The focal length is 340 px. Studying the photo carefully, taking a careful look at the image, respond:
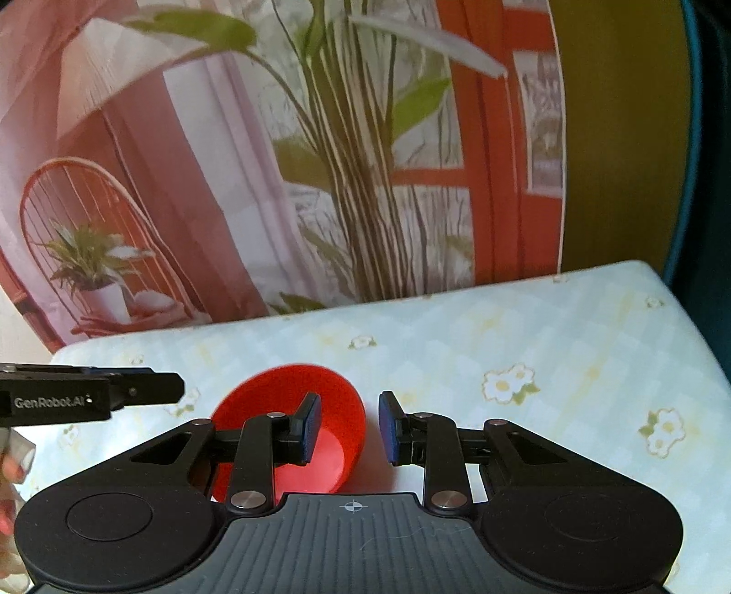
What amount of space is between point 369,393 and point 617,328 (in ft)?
0.76

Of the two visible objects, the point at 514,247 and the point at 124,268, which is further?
the point at 124,268

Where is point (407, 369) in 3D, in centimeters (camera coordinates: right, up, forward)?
(4.2, -4.2, 28.0)

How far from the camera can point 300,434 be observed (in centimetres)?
9.2

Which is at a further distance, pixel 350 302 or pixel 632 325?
pixel 350 302

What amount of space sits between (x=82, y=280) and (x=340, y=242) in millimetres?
493

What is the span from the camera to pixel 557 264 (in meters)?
0.34

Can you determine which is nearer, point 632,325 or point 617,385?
point 617,385

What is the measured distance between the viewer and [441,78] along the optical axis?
0.24 m

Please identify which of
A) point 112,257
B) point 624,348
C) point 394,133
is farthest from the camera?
point 112,257

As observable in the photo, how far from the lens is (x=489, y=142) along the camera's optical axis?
0.904 feet

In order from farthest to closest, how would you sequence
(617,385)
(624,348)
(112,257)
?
1. (112,257)
2. (624,348)
3. (617,385)

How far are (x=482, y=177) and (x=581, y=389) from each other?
0.21 metres

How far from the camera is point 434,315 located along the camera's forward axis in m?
0.33

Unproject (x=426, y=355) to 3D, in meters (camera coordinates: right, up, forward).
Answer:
(0.060, -0.031, 0.287)

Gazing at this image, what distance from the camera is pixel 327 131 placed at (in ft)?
0.96

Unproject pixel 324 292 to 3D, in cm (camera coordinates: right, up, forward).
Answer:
(-4.0, 3.4, 43.4)

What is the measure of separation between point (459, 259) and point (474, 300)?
0.05 m

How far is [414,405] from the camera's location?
9.92 inches

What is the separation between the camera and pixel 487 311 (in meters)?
0.31

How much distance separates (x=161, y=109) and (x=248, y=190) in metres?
0.14

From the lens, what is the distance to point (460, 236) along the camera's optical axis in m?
0.34

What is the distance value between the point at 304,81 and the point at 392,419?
30.2cm
